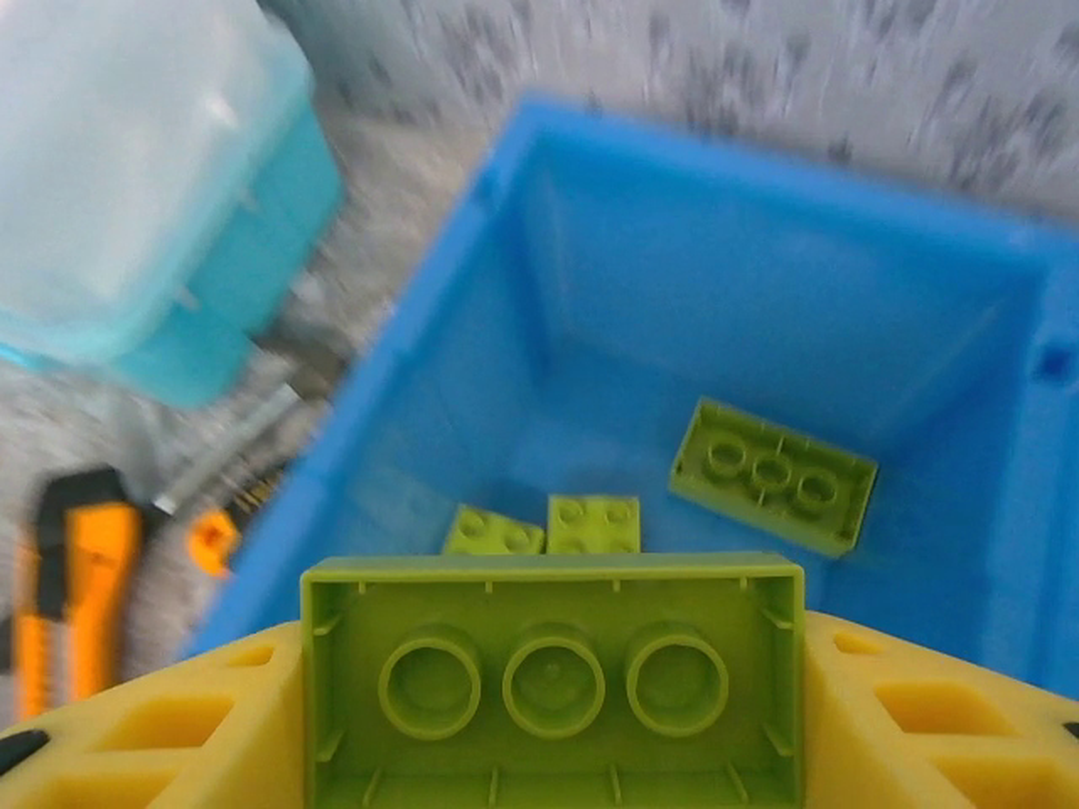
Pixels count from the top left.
Suppose a toss meant for the green brick @ 747,467 hit the green lego @ 582,681 instead. Did it go wide to the left or right of the target, as seen by the camera?
1: left
2: right
=> 1
Cutting a strip off one side of this photo to lose the green brick @ 747,467 but keep the green lego @ 582,681, which side should I cut, left or right?
1: right
2: left
=> 1
